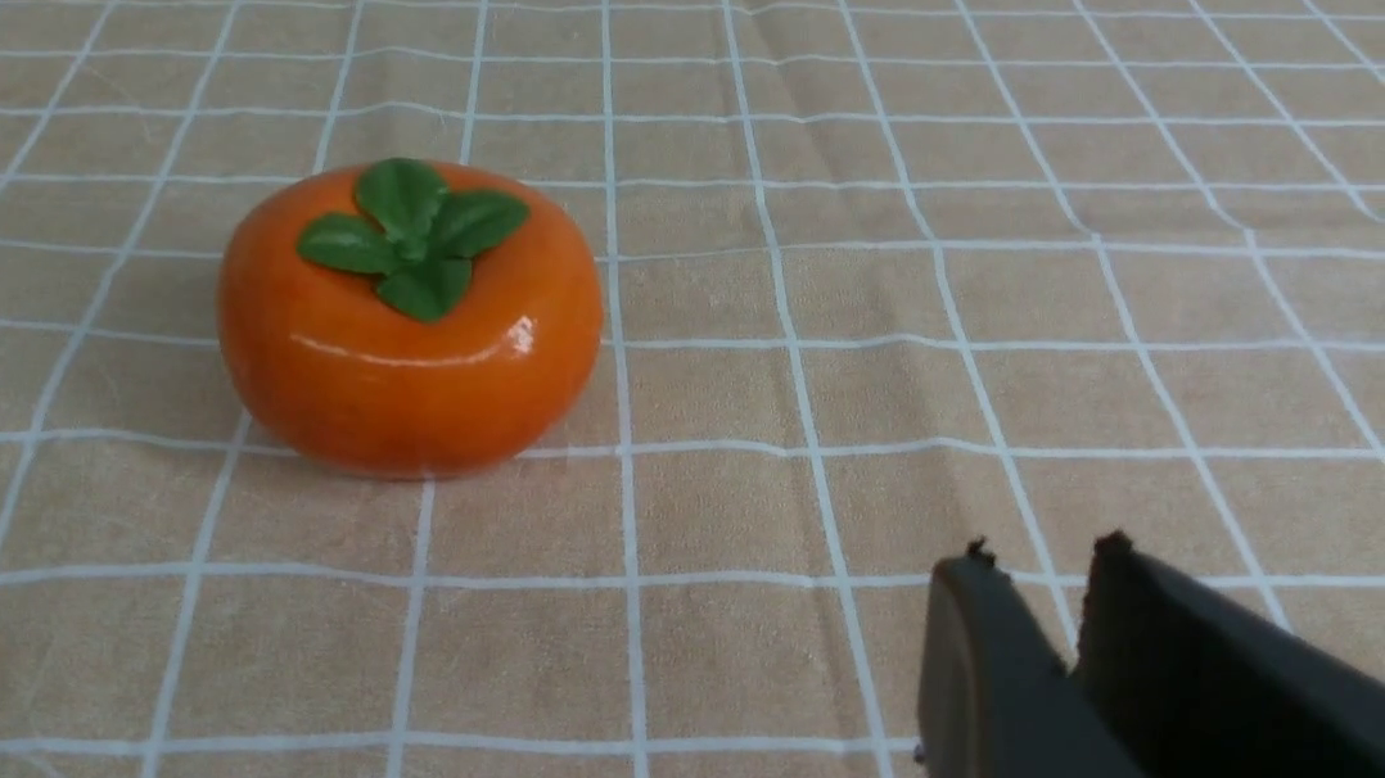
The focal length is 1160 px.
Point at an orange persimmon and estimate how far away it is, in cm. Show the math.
Location: (407, 321)
Edge pixels: (219, 329), (601, 307)
Apparent size = √((601 − 219)² + (329 − 307)²) = 383 px
Physical size ≈ 8.7 cm
Depth = focal length × physical size ÷ apparent size = 1160 × 8.7 ÷ 383 = 26.3 cm
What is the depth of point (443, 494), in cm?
28.2
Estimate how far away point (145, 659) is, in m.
0.249
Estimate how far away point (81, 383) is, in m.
0.308
